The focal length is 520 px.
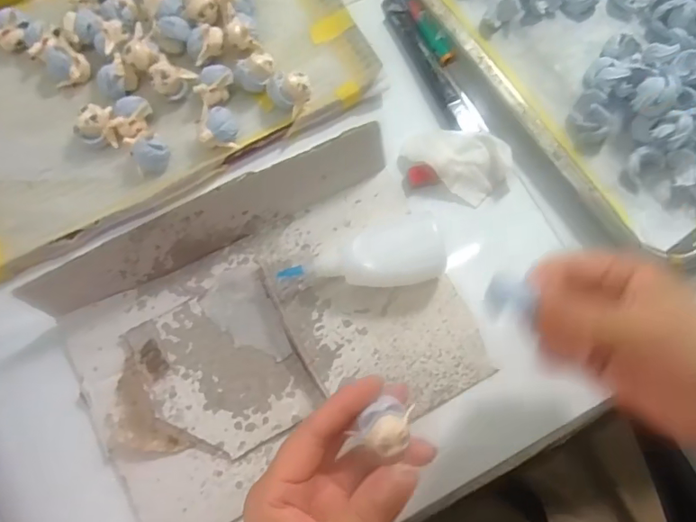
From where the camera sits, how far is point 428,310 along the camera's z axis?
0.34m

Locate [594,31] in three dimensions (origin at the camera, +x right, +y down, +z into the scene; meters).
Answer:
(0.187, -0.174, 0.386)

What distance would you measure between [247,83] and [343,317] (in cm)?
17.8

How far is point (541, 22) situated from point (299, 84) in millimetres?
193

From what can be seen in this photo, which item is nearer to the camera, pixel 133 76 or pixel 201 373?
pixel 201 373

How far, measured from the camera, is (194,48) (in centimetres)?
37.0

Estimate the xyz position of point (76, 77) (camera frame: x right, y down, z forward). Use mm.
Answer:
(-193, -130, 377)

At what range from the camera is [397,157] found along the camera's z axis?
372 mm

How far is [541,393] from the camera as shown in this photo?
0.33m

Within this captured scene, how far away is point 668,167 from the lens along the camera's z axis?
34.8 centimetres

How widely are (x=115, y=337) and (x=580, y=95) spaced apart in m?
0.35

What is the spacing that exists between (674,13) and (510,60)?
12.2 centimetres

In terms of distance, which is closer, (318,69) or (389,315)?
(389,315)

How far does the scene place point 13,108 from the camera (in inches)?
15.06

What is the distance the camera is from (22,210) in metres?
0.36

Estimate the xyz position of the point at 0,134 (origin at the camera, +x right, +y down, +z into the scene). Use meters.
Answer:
(-0.246, -0.090, 0.379)

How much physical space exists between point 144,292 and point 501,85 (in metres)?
0.28

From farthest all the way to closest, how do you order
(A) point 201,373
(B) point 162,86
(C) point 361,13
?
(C) point 361,13, (B) point 162,86, (A) point 201,373

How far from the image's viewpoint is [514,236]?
0.35 metres

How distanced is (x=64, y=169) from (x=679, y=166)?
426 millimetres

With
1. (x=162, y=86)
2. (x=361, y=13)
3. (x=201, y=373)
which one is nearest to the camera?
(x=201, y=373)

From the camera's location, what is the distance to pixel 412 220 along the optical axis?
0.35 meters
